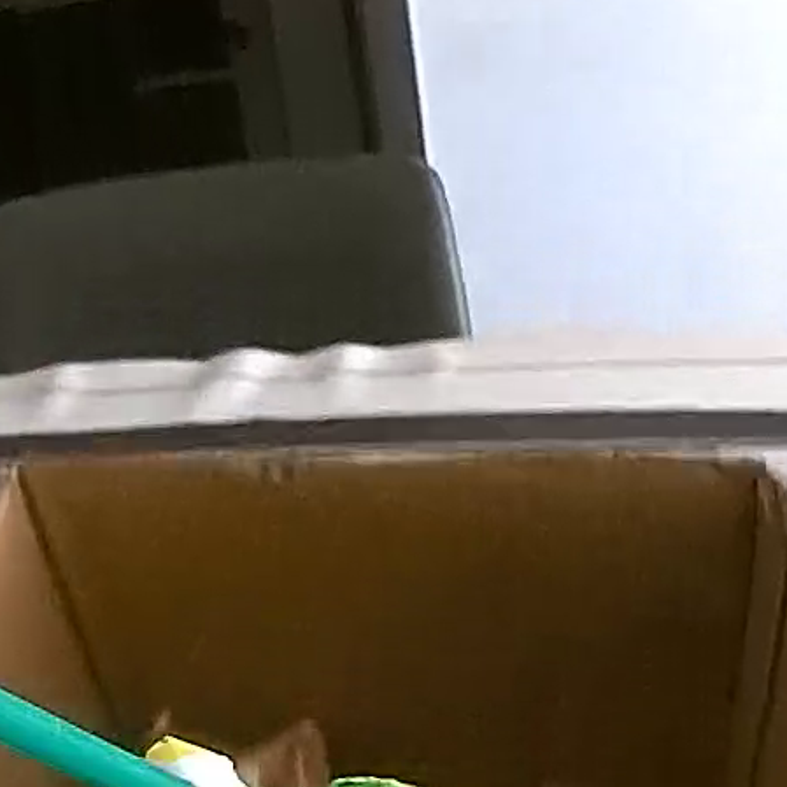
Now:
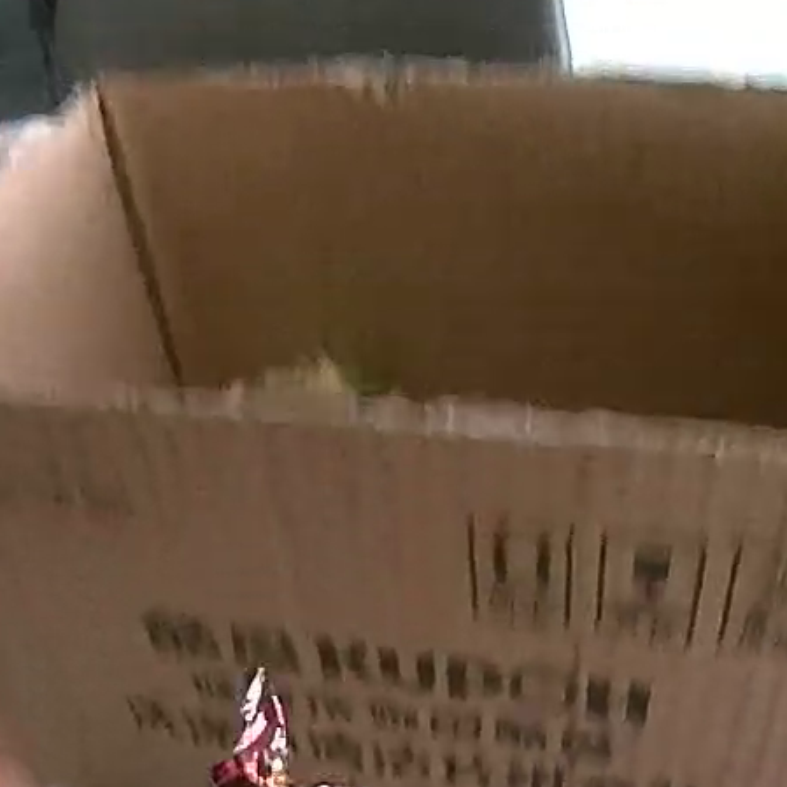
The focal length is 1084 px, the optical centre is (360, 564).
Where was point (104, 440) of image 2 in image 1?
out of view
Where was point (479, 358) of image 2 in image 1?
[383, 694]
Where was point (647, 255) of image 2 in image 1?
[530, 606]
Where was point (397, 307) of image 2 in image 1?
[305, 654]
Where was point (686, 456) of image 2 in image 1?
out of view
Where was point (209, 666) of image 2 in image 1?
out of view
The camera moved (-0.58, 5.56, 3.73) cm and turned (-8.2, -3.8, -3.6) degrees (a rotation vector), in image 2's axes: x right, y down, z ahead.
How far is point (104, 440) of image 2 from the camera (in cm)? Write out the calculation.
Same point in image 1: out of view, so can't triangulate
Depth: about 18.1 cm
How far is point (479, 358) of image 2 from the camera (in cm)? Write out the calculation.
Same point in image 1: (383, 694)
Lens distortion: small
Without the rotation = (383, 694) rotated by (8.2, 3.8, 3.6) degrees = (451, 542)
Parallax in y = 542 - 358 = 184 px
Pixels from centre = 542 - 564 = -22 px
Depth = (focal length * move down - pixels from centre * move ahead) / parallax = (1084 * 5.56 - (-22) * 3.73) / 184 = (6027.04 - (-82.06)) / 184 = 6109.1 / 184 = 33.2 cm
